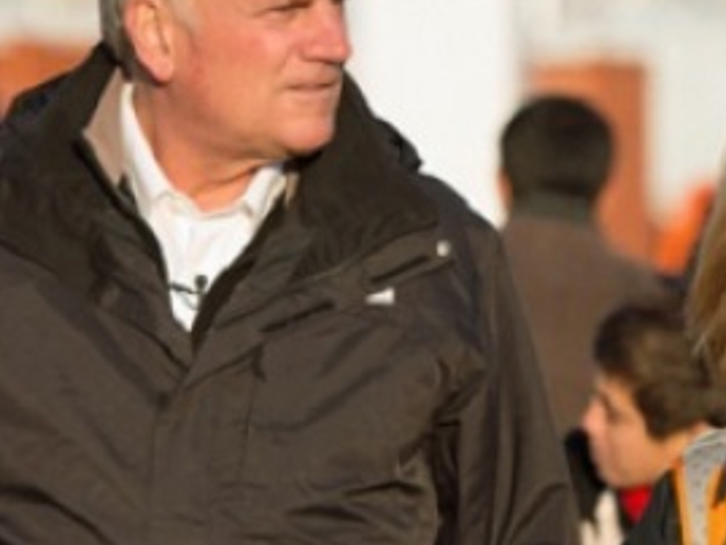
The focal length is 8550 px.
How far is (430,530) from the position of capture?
881 centimetres

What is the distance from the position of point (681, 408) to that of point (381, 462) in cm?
433

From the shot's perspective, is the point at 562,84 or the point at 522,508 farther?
the point at 562,84

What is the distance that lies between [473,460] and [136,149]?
0.48 m

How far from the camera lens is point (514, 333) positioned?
905 centimetres

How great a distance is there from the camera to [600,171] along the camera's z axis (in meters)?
18.2

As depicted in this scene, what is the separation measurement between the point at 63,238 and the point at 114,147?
32cm

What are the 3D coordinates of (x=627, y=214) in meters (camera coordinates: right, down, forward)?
(1.39, -0.30, 44.75)

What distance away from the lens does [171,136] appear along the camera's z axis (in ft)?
29.1

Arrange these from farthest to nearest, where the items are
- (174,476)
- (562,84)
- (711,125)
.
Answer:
(711,125) → (562,84) → (174,476)

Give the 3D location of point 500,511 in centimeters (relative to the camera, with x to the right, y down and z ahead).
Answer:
(14, 25, 895)

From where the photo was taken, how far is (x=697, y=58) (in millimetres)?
57831

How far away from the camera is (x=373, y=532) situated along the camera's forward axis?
8611mm

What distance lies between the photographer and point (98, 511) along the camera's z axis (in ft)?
27.8

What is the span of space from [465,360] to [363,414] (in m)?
0.24

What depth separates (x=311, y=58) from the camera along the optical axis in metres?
8.73

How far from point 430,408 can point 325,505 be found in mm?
227

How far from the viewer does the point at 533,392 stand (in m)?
9.03

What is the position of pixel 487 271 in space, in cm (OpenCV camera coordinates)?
(13, 0, 900)

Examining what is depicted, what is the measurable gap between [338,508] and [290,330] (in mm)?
192

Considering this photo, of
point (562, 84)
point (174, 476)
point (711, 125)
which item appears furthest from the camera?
point (711, 125)

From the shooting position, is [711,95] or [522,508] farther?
[711,95]
